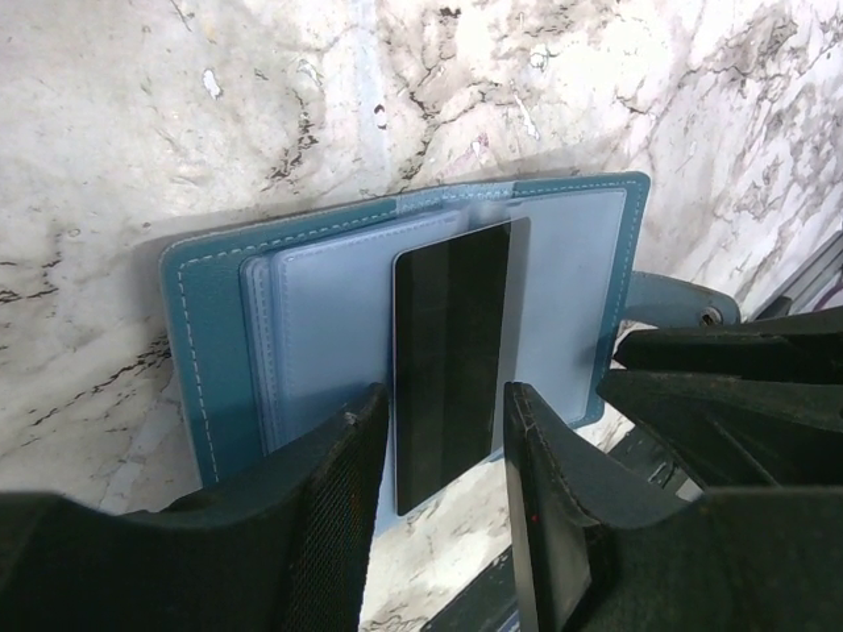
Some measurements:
With respect to the fingers, the holder at [219, 328] is located on the left.
The distance from the fingertips to the card at [453, 354] is 20 mm.
